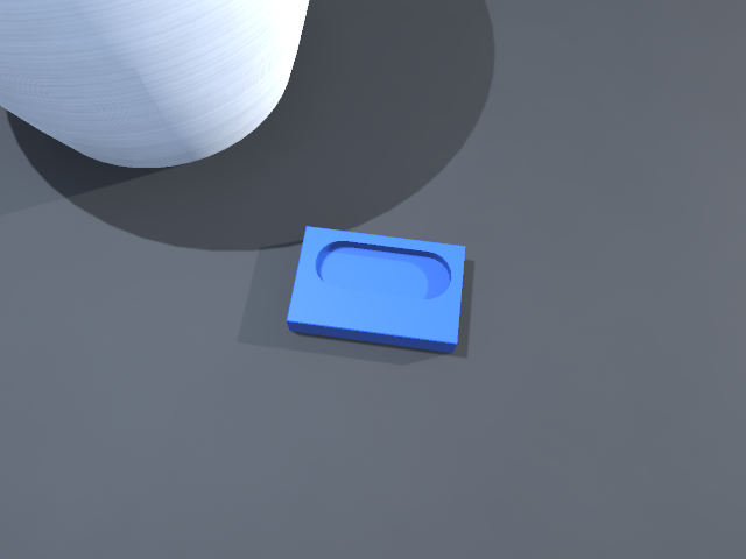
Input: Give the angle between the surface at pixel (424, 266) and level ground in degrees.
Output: Roughly 0 deg
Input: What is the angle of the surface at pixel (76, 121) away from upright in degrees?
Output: Roughly 14 deg
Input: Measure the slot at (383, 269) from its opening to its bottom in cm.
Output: Roughly 0.7 cm
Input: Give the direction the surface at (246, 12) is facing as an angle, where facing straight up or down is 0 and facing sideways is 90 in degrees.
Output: Roughly 81 deg
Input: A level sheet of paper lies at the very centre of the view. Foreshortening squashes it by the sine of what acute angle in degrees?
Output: Roughly 66 deg
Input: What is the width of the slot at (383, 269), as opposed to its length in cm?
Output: Roughly 2.9 cm
